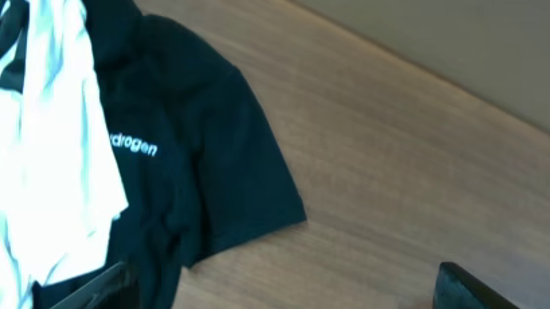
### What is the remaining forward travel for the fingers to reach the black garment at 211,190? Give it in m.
Roughly 0.278 m.

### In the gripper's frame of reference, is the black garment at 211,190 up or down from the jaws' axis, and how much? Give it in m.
Down by 0.163 m.

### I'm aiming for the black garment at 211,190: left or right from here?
Left.

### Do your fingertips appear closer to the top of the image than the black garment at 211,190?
No.

